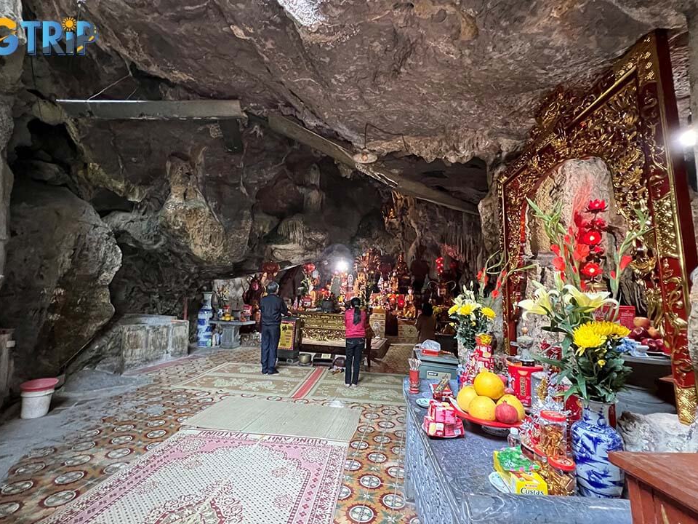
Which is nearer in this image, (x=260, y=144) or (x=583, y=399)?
(x=583, y=399)

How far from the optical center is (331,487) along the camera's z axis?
7.59 ft

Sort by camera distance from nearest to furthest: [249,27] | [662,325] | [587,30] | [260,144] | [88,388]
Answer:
[662,325] → [587,30] → [249,27] → [88,388] → [260,144]

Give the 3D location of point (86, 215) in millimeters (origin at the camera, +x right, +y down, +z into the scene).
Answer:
(-4577, -823, 5231)

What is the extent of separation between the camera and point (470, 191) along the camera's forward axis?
5210 millimetres

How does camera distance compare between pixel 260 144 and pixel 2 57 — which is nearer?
pixel 2 57

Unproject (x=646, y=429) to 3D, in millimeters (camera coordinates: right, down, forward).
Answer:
(1384, 774, 1340)

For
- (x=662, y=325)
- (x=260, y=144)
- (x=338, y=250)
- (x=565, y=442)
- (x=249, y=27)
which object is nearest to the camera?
(x=565, y=442)

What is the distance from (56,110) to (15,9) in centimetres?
249

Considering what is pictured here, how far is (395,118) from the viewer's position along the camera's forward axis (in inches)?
132

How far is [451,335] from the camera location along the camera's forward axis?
7.56 meters

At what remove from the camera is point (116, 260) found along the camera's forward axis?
5665 millimetres

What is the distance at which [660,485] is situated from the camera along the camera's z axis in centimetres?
68

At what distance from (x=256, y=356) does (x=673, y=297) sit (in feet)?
24.7

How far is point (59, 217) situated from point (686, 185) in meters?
7.13

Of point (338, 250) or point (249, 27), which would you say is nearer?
point (249, 27)

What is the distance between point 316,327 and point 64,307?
4.54m

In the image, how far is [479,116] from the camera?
3.01 m

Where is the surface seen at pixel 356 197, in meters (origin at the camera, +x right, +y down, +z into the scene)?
(0.34, -2.71, 12.37)

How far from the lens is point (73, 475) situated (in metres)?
2.46

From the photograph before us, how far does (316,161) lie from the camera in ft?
32.1

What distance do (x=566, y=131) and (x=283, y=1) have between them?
247 centimetres

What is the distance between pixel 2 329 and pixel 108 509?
3.55m
